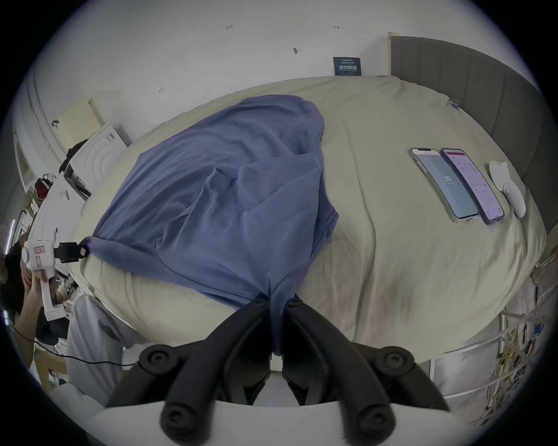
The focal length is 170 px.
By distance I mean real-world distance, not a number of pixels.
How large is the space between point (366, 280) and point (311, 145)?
0.21 metres

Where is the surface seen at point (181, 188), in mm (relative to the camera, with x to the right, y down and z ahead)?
(-180, -65, 267)

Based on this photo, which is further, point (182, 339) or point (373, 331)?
point (182, 339)

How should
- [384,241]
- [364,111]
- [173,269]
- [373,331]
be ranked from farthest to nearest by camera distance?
[364,111] > [173,269] > [384,241] > [373,331]

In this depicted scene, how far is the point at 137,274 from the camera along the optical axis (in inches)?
7.82

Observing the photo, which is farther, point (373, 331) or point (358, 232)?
point (358, 232)

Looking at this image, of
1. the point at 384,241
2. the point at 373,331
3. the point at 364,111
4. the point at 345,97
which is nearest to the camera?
the point at 373,331

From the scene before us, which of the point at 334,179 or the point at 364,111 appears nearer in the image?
the point at 334,179

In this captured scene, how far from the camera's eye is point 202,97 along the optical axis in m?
0.89

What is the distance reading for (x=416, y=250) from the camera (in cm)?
12.8

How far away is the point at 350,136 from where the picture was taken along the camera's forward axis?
247 millimetres

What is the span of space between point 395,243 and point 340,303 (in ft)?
0.27

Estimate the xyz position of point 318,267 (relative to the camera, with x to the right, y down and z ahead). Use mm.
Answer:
(38, 42, 152)

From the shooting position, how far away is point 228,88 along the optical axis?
847mm

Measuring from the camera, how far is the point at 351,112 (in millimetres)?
294

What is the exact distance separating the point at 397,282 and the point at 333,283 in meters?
0.06

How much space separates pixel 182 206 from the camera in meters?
0.25

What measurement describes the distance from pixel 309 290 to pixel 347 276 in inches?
1.48

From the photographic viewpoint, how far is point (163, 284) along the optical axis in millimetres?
188

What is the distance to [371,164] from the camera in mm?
201

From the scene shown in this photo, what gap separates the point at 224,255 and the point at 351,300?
142 mm

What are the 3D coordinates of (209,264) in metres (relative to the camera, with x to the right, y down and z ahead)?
(-0.083, 0.049, 0.182)

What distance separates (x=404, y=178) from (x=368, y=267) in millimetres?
140
